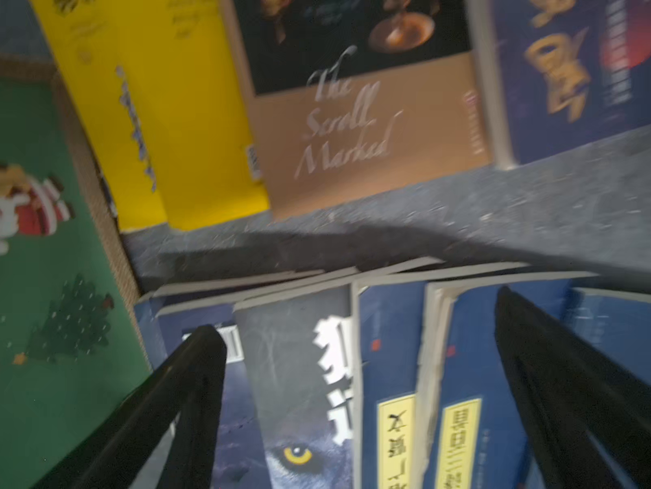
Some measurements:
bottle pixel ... Bottle not visible.
brown book in frame ... Y.
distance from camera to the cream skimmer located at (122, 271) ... No cream skimmer in this image.
pixel of the wolf-eye book ... (293, 381)
